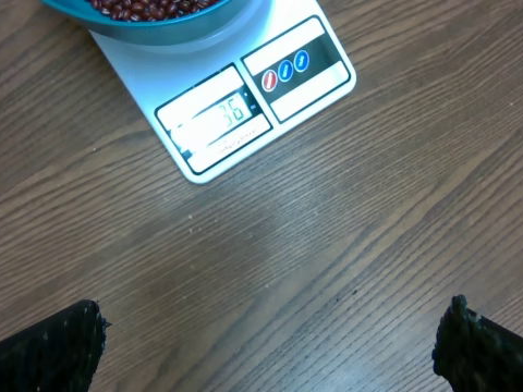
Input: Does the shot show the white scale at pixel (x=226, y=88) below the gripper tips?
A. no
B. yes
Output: A
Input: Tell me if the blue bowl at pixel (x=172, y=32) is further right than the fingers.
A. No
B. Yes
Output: A
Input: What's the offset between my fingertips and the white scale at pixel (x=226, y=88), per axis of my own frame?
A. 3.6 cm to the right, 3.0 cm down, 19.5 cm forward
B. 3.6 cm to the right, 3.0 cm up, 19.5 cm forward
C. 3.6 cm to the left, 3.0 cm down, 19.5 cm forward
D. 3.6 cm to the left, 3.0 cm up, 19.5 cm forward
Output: D
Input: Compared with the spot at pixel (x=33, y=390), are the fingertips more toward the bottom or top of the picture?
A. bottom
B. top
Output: B
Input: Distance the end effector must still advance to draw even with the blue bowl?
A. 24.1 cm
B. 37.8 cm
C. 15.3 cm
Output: C
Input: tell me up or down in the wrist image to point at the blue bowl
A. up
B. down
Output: A
